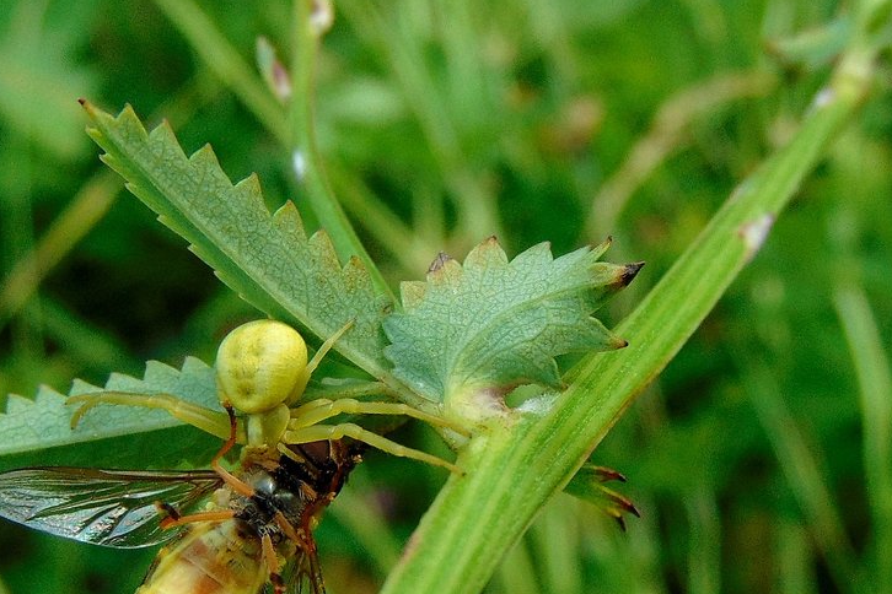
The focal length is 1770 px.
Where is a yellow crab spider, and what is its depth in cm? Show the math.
Location: (273, 398)
Edges: (70, 398), (458, 430)
Apparent size = √((458 - 70)² + (430 - 398)²) = 389 px
True size ≈ 1.6 cm
Distance from the camera = focal length × true size / apparent size = 1770 × 1.6 / 389 = 7.3 cm
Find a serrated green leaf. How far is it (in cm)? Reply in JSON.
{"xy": [84, 441], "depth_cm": 7.4}
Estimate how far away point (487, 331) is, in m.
0.071
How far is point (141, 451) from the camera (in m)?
0.076
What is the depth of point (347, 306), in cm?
7.2
